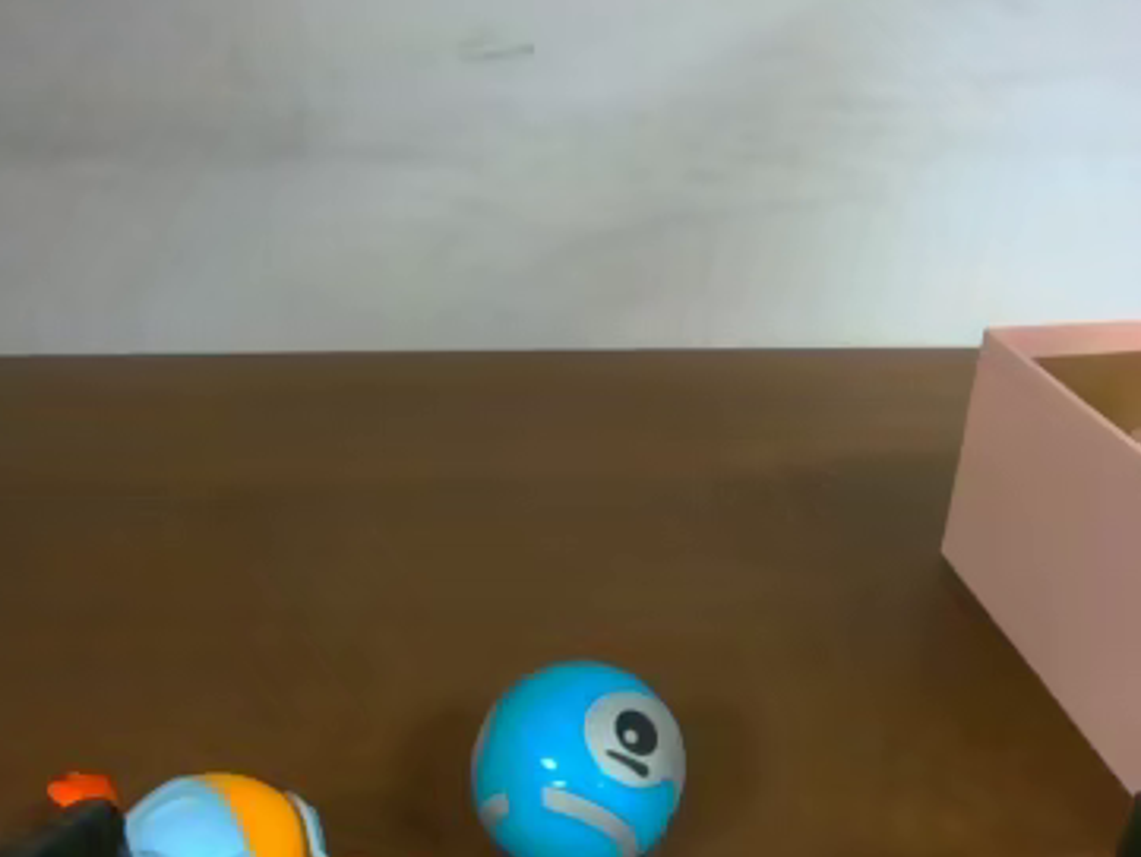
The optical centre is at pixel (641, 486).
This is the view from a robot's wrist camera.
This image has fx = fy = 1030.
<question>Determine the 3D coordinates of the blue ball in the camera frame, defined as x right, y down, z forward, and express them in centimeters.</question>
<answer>(-1.6, 6.7, 26.1)</answer>
